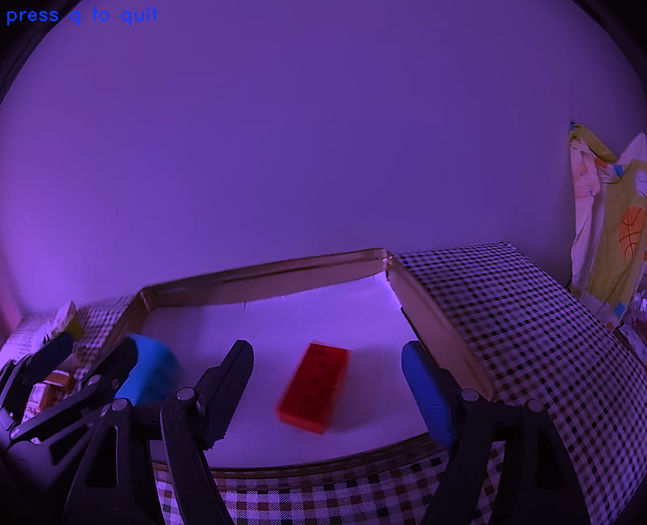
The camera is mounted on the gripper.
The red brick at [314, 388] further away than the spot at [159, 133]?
no
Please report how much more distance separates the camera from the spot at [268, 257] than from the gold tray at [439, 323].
6.3in
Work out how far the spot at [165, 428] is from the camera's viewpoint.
2.0in
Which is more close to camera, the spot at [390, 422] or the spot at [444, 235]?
the spot at [390, 422]
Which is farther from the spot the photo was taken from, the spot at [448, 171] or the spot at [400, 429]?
the spot at [448, 171]
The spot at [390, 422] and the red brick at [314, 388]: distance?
2.2in
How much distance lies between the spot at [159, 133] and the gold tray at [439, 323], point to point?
14.2in
